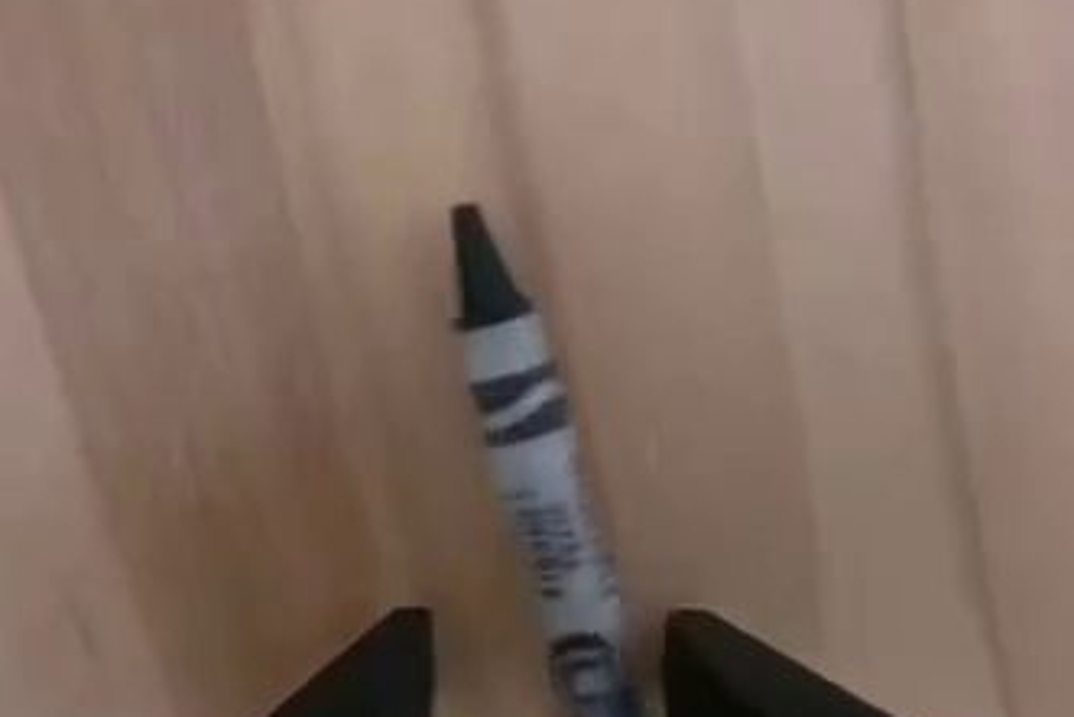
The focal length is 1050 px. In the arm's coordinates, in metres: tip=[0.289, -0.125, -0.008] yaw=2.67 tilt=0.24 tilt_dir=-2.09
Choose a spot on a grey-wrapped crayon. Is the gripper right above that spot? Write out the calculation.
Grey-wrapped crayon: at (553, 510)
Spot straight below the gripper: (560, 644)
Error right in the picture ≈ -0.001 m
Error up in the picture ≈ 0.014 m
Picture right, in the arm's axes = (cos(yaw), sin(yaw)) = (cos(2.67), sin(2.67)) = (-0.891, 0.454)
Picture up, in the arm's axes = (-sin(yaw), cos(yaw)) = (-0.454, -0.891)
Move = error right * picture right + error up * picture up = -0.001 * (-0.891, 0.454) + 0.014 * (-0.454, -0.891) = (-0.005, -0.013) m
Goal = tip + move = (0.289, -0.125) + (-0.005, -0.013) = (0.284, -0.138) m
Distance to move = sqrt((-0.005)^2 + (-0.013)^2) = 0.014 m
Lined up (within 0.02 m)? 0.014 < 0.02, so yes
